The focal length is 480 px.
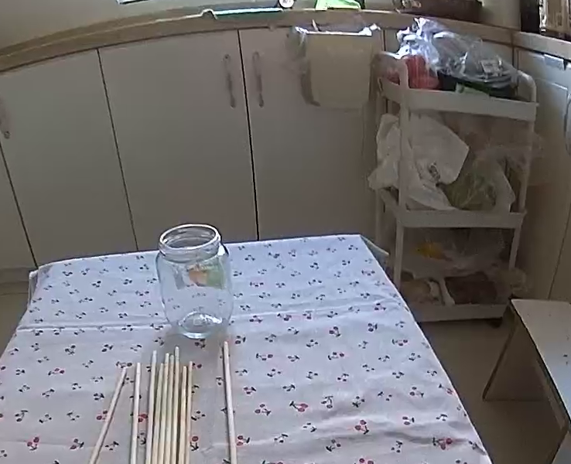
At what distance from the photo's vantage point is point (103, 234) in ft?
4.615

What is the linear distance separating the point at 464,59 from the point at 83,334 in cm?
99.6

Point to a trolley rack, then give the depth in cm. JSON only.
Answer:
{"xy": [448, 190], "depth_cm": 110.1}

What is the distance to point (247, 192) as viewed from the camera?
4.467 feet

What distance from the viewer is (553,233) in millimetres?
1066

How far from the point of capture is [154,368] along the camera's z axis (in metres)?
0.494

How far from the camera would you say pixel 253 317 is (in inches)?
23.06

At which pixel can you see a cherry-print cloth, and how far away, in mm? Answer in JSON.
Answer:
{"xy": [332, 383], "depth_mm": 474}

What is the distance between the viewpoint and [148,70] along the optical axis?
119.9cm

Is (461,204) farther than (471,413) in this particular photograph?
Yes

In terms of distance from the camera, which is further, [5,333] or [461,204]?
[5,333]

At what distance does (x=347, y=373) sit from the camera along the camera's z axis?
48.8 cm

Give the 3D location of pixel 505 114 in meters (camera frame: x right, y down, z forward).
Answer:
(0.524, -0.296, 1.014)

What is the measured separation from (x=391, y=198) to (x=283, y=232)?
37.8 cm

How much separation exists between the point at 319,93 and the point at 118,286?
0.716m

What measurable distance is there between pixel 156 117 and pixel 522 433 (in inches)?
47.60

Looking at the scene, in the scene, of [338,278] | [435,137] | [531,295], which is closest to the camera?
[338,278]

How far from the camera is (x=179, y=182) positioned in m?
1.344

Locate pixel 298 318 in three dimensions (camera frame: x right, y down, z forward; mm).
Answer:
(16, 105, 584)

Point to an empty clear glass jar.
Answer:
(194, 281)
